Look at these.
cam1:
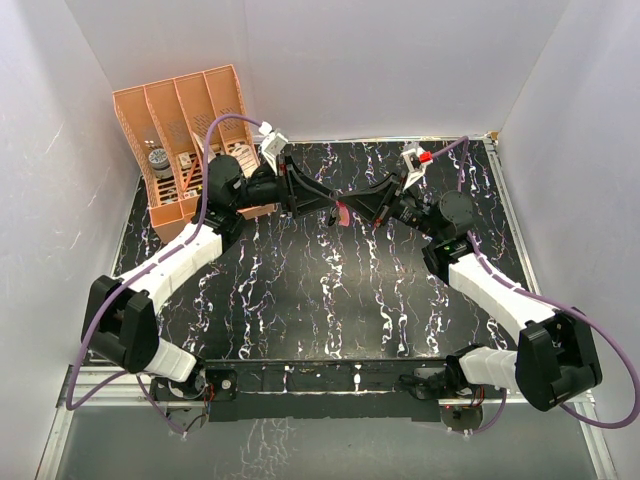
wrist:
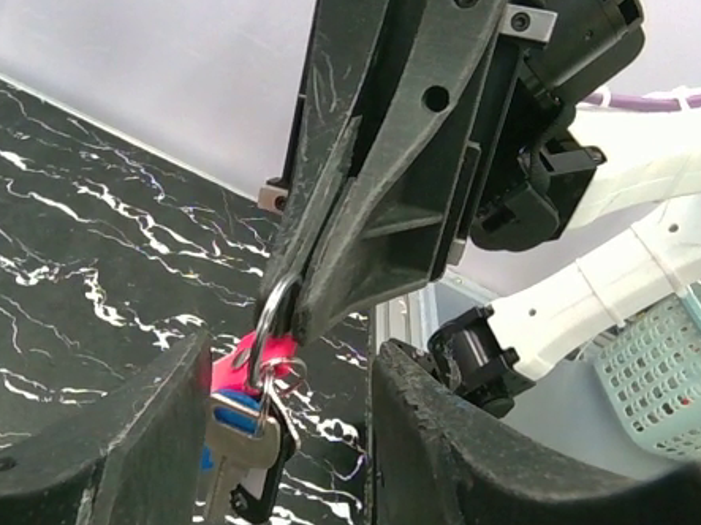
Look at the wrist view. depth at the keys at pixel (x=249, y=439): 16.2 cm
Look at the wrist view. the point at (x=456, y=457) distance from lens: 8.0 cm
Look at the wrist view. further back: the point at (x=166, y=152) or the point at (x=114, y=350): the point at (x=166, y=152)
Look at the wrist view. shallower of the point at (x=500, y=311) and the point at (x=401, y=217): the point at (x=401, y=217)
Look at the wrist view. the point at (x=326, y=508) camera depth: 50.9 cm
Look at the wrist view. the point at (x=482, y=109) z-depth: 22.0 cm
